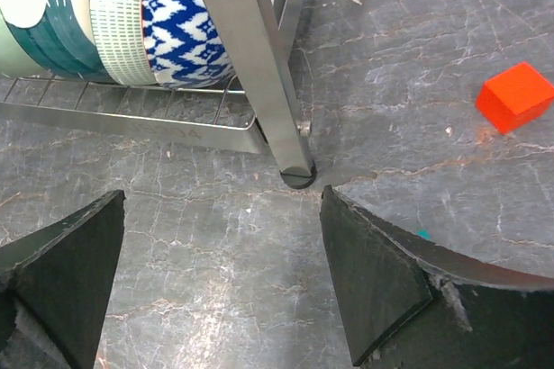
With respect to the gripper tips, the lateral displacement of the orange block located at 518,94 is 159 millimeters right.
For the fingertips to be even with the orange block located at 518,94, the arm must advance 75 millimeters.
